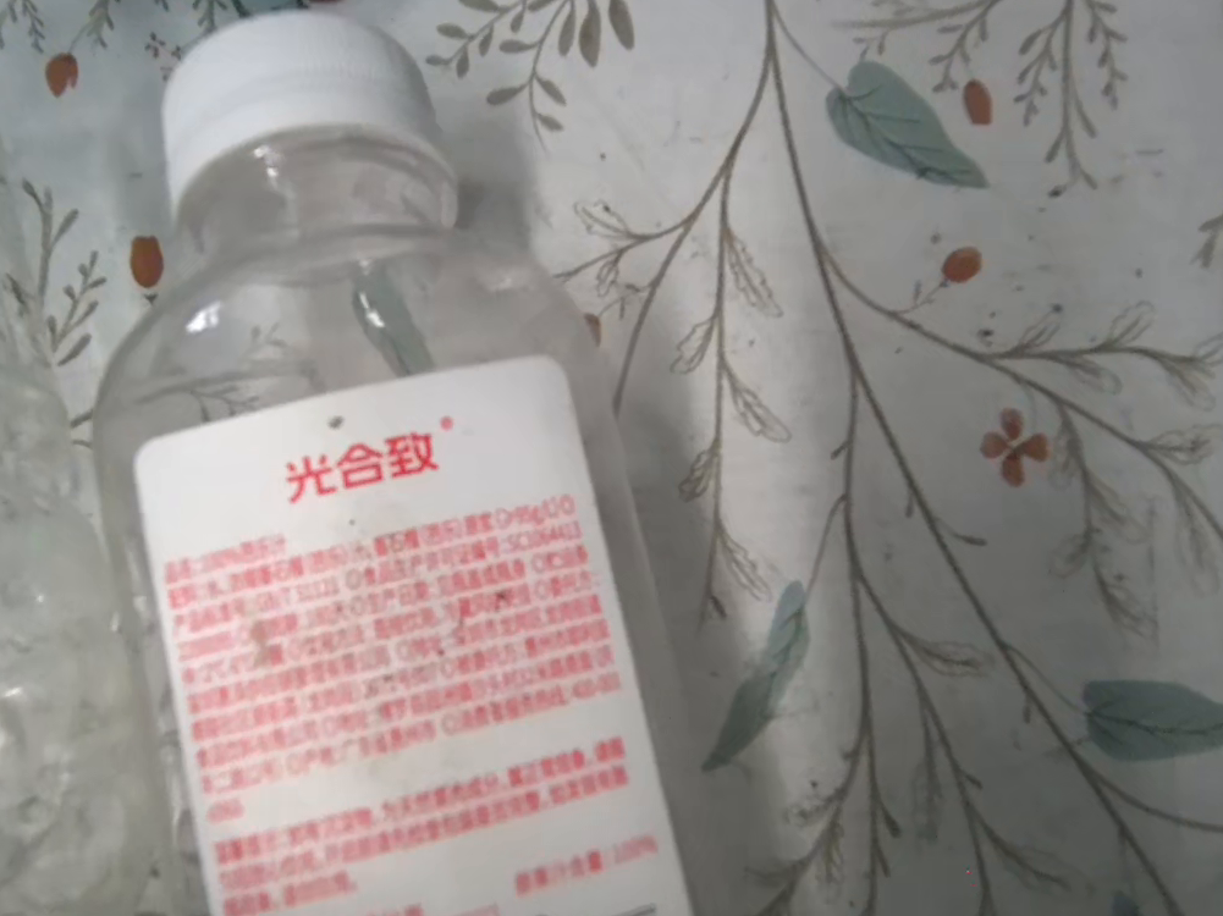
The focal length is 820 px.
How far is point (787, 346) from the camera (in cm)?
14.8
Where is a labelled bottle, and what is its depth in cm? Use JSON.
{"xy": [416, 719], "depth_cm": 9.1}
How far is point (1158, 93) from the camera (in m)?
0.159
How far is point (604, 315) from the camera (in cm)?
14.7
